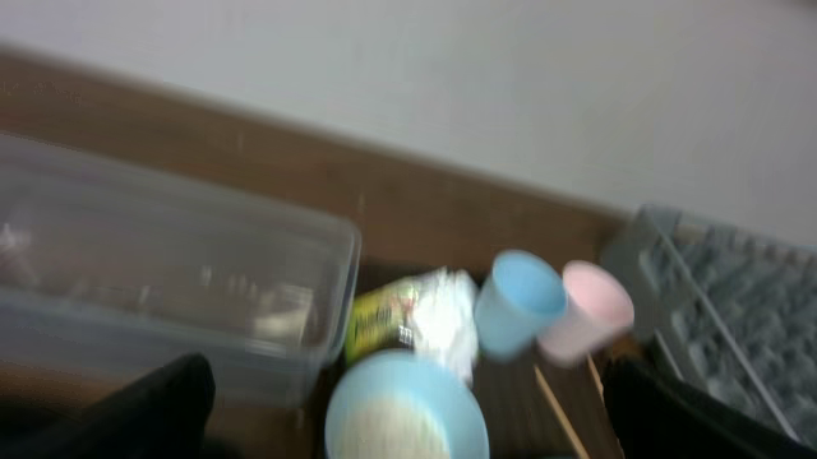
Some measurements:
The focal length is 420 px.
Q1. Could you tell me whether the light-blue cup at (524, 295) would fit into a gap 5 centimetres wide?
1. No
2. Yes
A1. 1

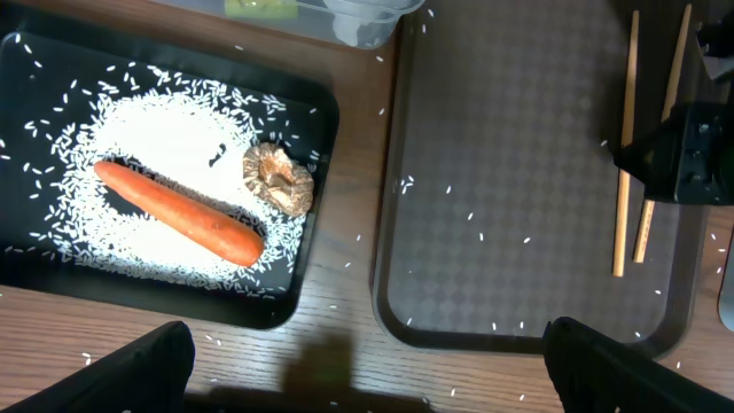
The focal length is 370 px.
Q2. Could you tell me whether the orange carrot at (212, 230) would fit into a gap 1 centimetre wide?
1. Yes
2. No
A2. 2

